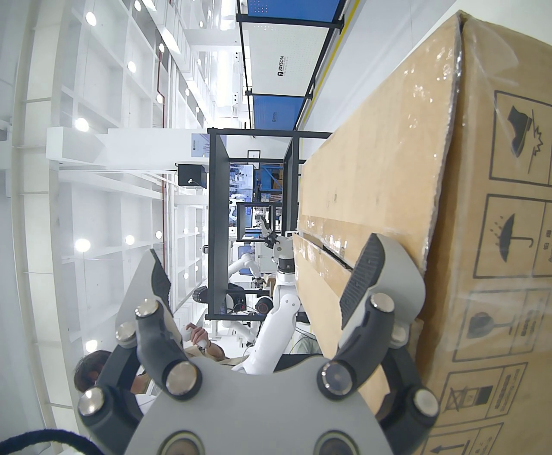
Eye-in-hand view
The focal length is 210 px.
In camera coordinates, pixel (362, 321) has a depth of 3 inches.
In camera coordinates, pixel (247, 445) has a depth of 2 inches.
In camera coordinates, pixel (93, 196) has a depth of 137 inches.
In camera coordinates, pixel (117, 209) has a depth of 156 inches.
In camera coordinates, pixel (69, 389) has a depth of 103 inches.
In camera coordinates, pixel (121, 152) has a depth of 128 inches.
